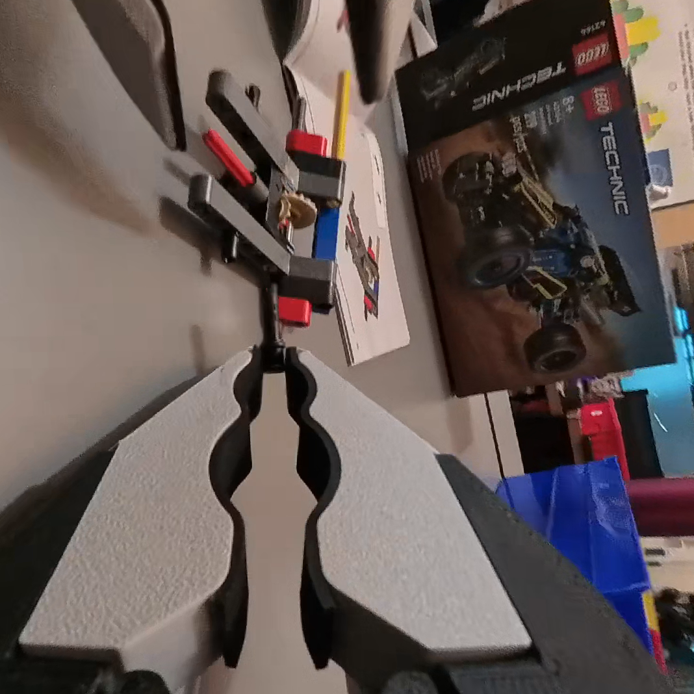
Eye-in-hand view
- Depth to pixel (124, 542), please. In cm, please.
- Looks like 7.0 centimeters.
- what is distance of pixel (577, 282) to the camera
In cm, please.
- Roughly 39.0 centimeters.
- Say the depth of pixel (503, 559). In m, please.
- The depth is 0.076 meters.
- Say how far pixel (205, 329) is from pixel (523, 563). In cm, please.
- Straight line: 10.7 centimeters.
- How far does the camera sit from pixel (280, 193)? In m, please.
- The camera is 0.183 meters from pixel (280, 193).
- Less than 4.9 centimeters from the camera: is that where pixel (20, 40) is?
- Nope
